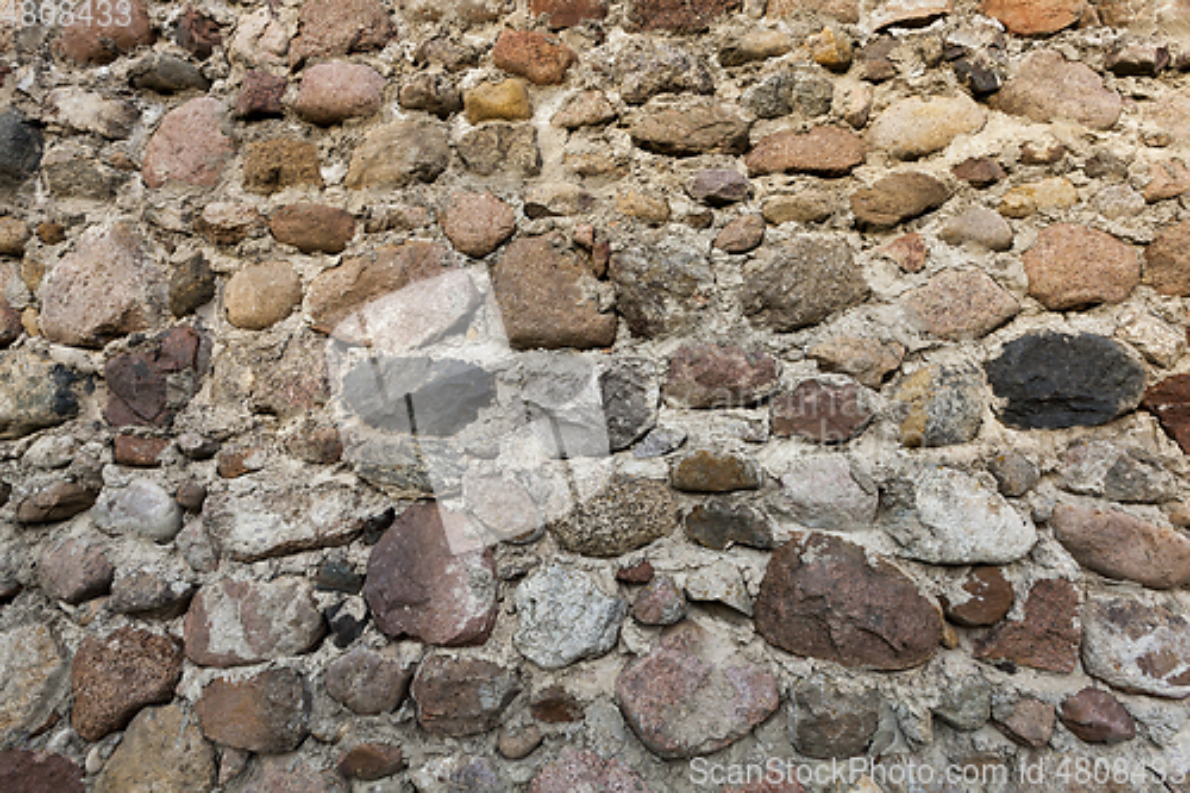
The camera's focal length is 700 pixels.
The real-world distance between the reddish brown stone at pixel (846, 606) and the point at (322, 160) is approximately 4.6 ft.
From where the picture was taken, the point at (960, 532) is about 4.2 ft away.
The depth at the reddish brown stone at pixel (846, 606) is 4.2 ft.
The dark gray stone at pixel (1065, 382) lies at roughly 4.2 ft from the camera.
